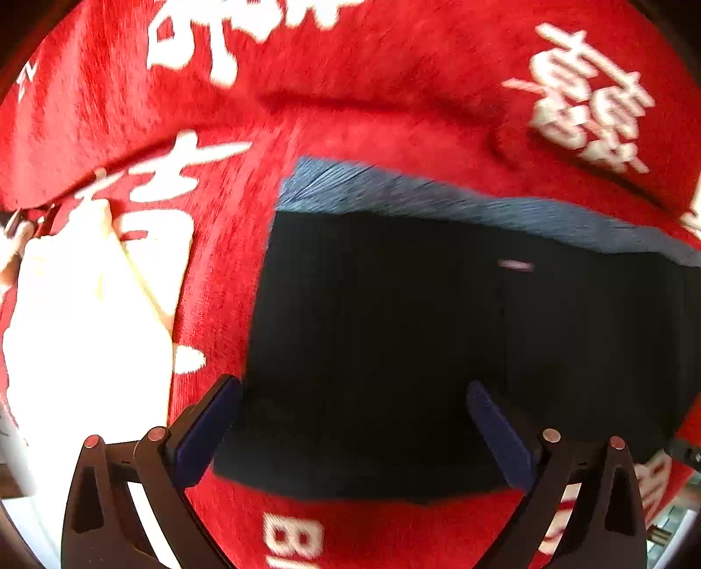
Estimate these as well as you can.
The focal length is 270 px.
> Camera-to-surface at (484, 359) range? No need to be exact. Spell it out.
twelve centimetres
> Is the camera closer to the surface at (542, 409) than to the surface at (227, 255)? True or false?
true
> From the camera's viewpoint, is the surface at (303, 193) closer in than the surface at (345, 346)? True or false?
false
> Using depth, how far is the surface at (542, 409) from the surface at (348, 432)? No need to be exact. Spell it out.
ten centimetres
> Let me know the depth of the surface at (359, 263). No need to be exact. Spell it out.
fourteen centimetres
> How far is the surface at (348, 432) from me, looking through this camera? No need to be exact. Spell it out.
eleven centimetres
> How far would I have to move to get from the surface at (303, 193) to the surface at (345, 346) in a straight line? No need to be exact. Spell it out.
nine centimetres
